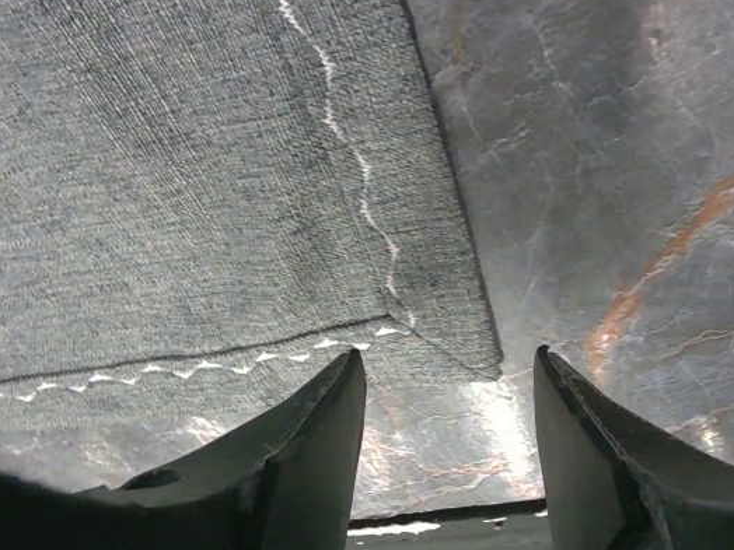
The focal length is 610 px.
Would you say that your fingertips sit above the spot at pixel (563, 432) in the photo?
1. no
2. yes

2.

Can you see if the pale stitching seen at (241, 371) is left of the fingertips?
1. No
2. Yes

2.

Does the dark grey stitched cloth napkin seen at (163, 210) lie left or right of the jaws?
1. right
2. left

2.

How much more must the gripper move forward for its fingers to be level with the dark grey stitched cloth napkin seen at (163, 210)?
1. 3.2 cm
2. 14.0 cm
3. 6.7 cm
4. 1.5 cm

1.

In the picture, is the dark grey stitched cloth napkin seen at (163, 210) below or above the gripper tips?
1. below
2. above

2.

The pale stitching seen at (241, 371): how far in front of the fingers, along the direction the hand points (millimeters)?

20 mm.

